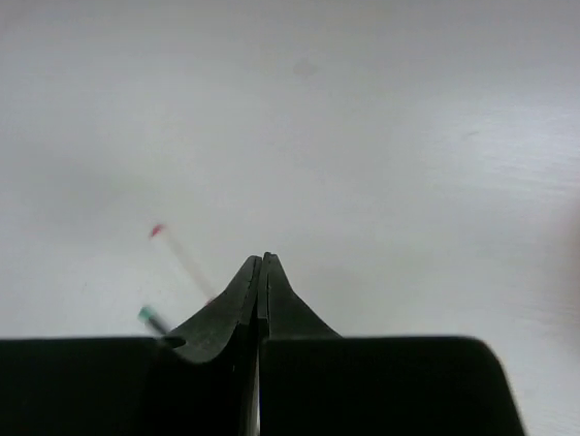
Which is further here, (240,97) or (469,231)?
(240,97)

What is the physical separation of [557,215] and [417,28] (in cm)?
17.6

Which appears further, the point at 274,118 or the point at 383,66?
the point at 274,118

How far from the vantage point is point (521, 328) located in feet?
1.00

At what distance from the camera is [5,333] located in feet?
1.61

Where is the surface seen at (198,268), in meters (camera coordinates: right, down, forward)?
(-0.089, 0.048, 0.395)

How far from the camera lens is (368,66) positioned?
0.33 m

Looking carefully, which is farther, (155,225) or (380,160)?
(155,225)

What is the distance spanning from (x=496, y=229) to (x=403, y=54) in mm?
155

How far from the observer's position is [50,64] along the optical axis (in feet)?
1.48

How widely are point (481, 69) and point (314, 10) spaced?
0.15 m

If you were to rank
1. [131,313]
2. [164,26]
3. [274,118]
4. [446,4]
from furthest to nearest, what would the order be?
[131,313], [164,26], [274,118], [446,4]

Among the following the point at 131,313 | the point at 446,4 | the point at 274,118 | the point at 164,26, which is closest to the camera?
the point at 446,4

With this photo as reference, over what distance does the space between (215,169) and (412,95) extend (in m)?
0.19

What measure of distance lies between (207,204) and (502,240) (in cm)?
25.2

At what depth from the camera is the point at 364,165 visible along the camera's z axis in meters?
0.34

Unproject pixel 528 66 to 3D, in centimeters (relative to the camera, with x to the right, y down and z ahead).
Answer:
(17.4, -11.0, 29.6)

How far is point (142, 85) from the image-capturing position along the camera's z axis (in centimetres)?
41.0

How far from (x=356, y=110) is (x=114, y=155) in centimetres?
25.8

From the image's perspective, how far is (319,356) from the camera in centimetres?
3.3

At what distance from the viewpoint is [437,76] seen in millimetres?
317

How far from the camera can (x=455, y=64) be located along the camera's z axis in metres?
0.31

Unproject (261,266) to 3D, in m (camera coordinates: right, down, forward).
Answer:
(-0.009, 0.015, 0.132)
